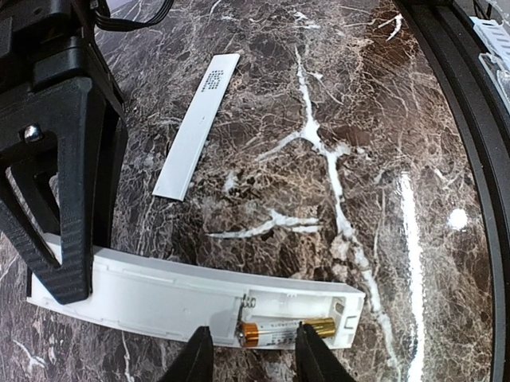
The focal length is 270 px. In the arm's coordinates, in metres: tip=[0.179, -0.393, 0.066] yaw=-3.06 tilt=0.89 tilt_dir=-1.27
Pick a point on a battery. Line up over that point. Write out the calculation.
Battery: pixel (272, 333)
Spot straight below the gripper: (258, 335)
Gap right in the picture ≈ 0.005 m
Gap up in the picture ≈ 0.001 m
Picture right, in the arm's axes = (cos(yaw), sin(yaw)) = (cos(-3.06), sin(-3.06)) = (-0.997, -0.082)
Picture up, in the arm's axes = (-sin(yaw), cos(yaw)) = (0.082, -0.997)
Move = gap right · picture right + gap up · picture up = 0.005 · (-0.997, -0.082) + 0.001 · (0.082, -0.997) = (-0.005, -0.001) m
New position = tip + move = (0.179, -0.393) + (-0.005, -0.001) = (0.174, -0.394) m
Length of the move = √((-0.005)² + (-0.001)²) = 0.005 m
Lined up before moving (within 0.02 m)? 0.005 < 0.02, so yes
